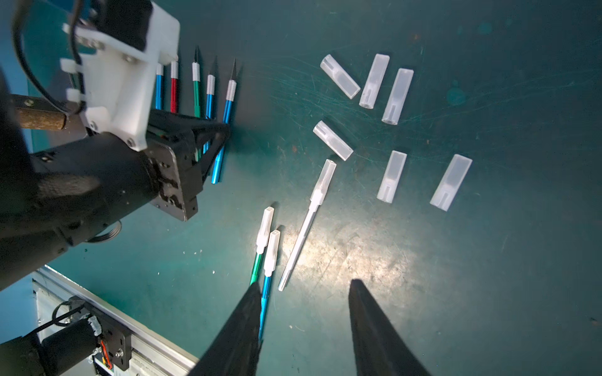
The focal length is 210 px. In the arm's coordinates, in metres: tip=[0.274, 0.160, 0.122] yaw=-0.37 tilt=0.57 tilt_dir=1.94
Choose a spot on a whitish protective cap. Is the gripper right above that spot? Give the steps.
Whitish protective cap: pixel (396, 163)
Where the gripper would land: (350, 228)
Offset right in the image ≈ 0.038 m
Offset up in the image ≈ 0.057 m
Image right, in the arm's axes = (cos(yaw), sin(yaw)) = (cos(-0.37), sin(-0.37)) = (0.932, -0.362)
Image up, in the arm's axes = (-sin(yaw), cos(yaw)) = (0.362, 0.932)
Move = offset right × image right + offset up × image up = 0.038 × (0.932, -0.362) + 0.057 × (0.362, 0.932) = (0.056, 0.039) m
Goal = tip + move = (0.274, 0.160) + (0.056, 0.039) = (0.330, 0.199) m
Length of the move = √(0.056² + 0.039²) = 0.068 m
Lined up (within 0.02 m)? 0.068 ≥ 0.02, so no
